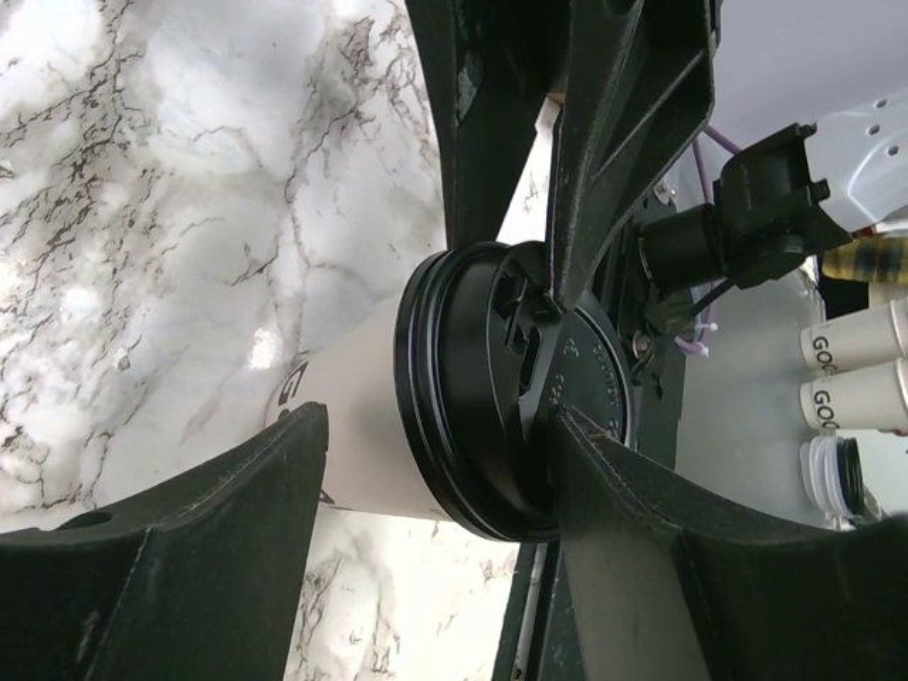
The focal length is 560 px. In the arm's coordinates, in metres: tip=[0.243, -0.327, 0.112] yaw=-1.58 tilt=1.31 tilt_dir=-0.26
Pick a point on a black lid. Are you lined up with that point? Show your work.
Black lid: pixel (487, 355)
Where the gripper would land if it went straight down: (434, 417)
Gap right in the picture ≈ -0.008 m (as if seen from straight overhead; perspective puts the point's pixel right of the landing spot)
Gap up in the picture ≈ 0.009 m
Picture right, in the arm's axes = (cos(yaw), sin(yaw)) = (cos(-1.58), sin(-1.58)) = (-0.009, -1.000)
Picture up, in the arm's axes = (-sin(yaw), cos(yaw)) = (1.000, -0.009)
Move = gap right × picture right + gap up × picture up = -0.008 × (-0.009, -1.000) + 0.009 × (1.000, -0.009) = (0.009, 0.008) m
New position = tip + move = (0.243, -0.327) + (0.009, 0.008) = (0.252, -0.319) m
Length of the move = √(0.009² + 0.008²) = 0.012 m
Lined up (within 0.02 m)? 0.012 < 0.02, so yes
